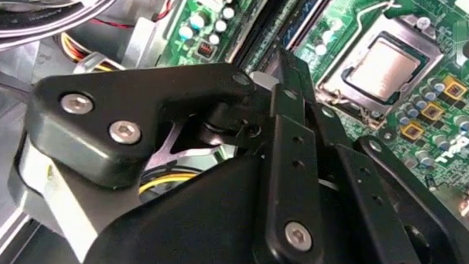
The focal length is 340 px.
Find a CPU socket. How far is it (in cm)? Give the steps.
Pixel: (377, 70)
Edge pixels: (341, 108), (416, 27)
Apparent span = √((416 − 341)² + (108 − 27)²) = 110 px
Real span ≈ 6.5 cm
Depth = focal length × real span ÷ apparent span = 340 × 6.5 ÷ 110 = 20.1 cm
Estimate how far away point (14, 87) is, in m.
0.152
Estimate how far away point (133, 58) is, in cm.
21.7
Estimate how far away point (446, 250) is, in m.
0.091
